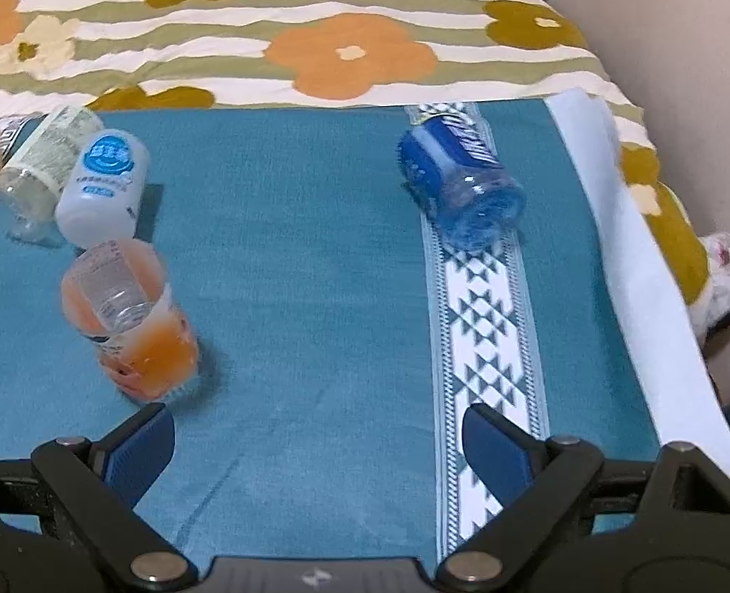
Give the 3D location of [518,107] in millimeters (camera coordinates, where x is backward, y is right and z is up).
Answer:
(-492, 154, 185)

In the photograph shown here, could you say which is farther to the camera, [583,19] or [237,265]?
[583,19]

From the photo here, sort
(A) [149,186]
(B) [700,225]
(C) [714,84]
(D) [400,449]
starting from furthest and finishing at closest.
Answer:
(B) [700,225], (C) [714,84], (A) [149,186], (D) [400,449]

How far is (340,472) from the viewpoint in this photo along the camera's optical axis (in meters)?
0.29

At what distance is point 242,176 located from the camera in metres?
0.41

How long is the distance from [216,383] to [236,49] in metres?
0.74

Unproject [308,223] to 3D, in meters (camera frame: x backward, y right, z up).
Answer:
(-0.388, -0.041, 0.054)

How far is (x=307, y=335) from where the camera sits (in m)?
0.34

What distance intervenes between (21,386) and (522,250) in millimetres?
367

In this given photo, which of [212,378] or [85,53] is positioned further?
[85,53]

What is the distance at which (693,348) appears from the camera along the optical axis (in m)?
0.28

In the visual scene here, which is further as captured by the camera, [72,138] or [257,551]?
[72,138]

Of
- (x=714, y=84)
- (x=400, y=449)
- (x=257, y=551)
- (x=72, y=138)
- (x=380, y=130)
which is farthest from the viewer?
(x=714, y=84)

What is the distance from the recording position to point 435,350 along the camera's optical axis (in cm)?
33.4

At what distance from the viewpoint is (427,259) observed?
1.229ft

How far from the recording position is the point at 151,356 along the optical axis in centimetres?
26.0

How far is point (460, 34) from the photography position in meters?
0.91

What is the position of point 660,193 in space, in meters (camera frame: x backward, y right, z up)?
(-0.584, 0.371, 0.124)

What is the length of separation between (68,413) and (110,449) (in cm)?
23.5

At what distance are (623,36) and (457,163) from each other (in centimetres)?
94.6

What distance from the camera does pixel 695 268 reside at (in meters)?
0.56

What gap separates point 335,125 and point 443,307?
0.668ft

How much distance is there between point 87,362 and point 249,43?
737mm
